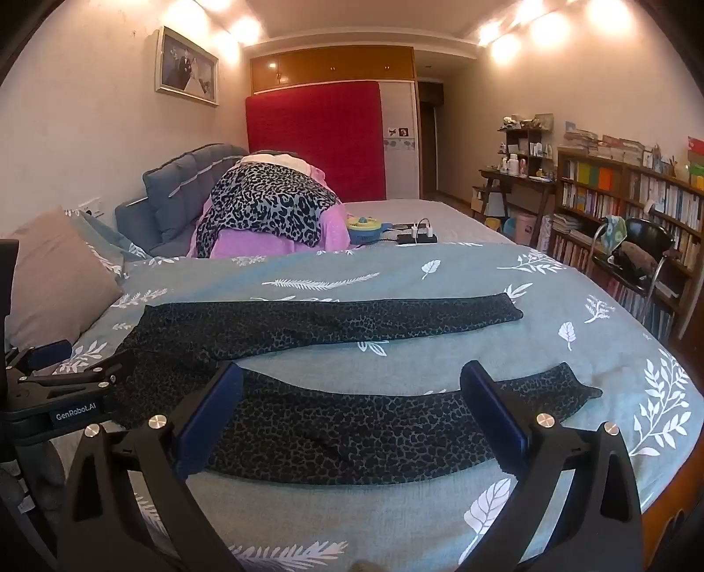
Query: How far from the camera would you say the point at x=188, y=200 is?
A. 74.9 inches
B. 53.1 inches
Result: B.
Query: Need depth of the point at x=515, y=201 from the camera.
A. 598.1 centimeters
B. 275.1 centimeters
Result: B.
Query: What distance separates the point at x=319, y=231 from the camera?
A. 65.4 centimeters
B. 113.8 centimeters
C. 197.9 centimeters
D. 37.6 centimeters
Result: B.
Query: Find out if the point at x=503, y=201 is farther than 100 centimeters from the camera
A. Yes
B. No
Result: A.
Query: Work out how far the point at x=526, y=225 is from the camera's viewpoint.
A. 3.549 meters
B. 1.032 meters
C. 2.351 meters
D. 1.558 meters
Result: C.
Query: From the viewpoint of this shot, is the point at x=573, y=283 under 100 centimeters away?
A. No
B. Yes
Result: B.
